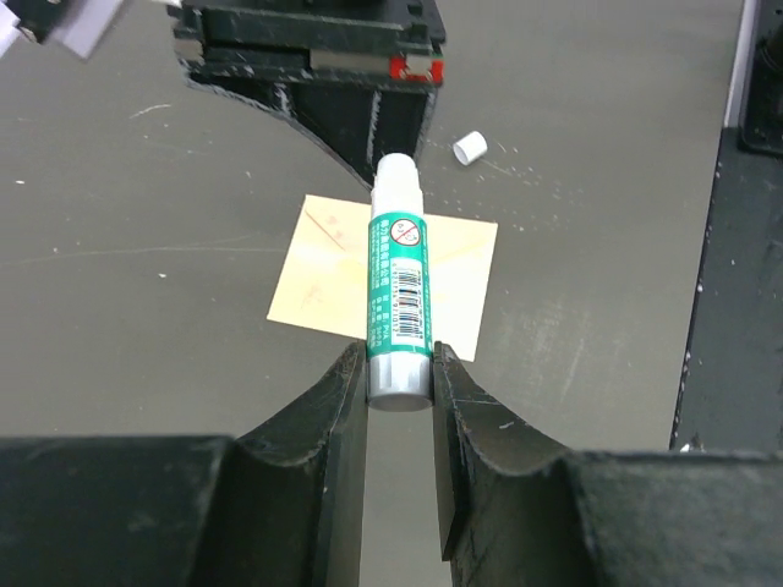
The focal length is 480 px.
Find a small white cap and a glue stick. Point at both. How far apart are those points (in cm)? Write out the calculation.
Small white cap: pixel (471, 147), depth ≈ 39.1 cm
Glue stick: pixel (398, 275), depth ≈ 14.4 cm
Gap across the image ≈ 13.0 cm
Depth gap = 39.1 - 14.4 = 24.7 cm
Total distance = √(gap across the image² + depth gap²) = √(13.0² + 24.7²) = 27.9 cm
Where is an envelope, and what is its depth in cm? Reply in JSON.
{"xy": [322, 286], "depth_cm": 37.5}
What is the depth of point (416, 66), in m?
0.17
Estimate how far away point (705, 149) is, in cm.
39.0
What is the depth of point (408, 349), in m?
0.13
